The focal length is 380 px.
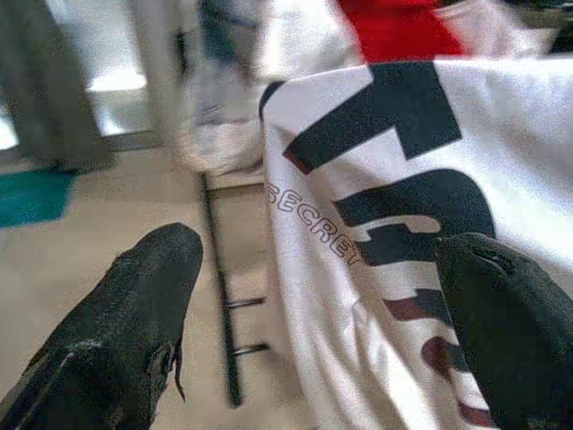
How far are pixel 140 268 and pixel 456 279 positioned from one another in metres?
0.072

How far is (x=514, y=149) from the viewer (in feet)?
0.607

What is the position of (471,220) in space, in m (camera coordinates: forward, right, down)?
(0.205, 0.101, 0.003)

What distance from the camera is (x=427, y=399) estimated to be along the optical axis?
30.2 cm

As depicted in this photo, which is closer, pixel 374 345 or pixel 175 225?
pixel 175 225

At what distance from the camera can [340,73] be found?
0.212 meters

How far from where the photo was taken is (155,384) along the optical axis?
7.2cm

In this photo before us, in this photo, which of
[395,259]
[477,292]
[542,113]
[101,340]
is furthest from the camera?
[395,259]

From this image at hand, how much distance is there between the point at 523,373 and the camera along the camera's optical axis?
0.067m

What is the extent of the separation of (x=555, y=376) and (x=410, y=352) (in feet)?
0.831

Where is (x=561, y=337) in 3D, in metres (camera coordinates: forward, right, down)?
(0.060, 0.044, 0.020)

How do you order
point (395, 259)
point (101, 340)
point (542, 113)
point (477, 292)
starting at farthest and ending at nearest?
point (395, 259) → point (542, 113) → point (477, 292) → point (101, 340)

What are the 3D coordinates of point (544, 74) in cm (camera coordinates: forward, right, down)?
(16.5, 11.4, -6.2)

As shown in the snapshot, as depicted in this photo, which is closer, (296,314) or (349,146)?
(349,146)

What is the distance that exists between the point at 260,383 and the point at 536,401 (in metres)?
0.913

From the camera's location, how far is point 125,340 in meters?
0.063

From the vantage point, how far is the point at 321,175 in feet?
0.835

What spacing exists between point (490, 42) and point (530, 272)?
519 millimetres

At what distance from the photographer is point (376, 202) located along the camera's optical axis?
239 millimetres

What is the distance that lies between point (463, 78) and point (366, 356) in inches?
9.01

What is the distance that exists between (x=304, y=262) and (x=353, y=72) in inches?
6.23

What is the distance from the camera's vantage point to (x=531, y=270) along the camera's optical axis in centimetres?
7.3
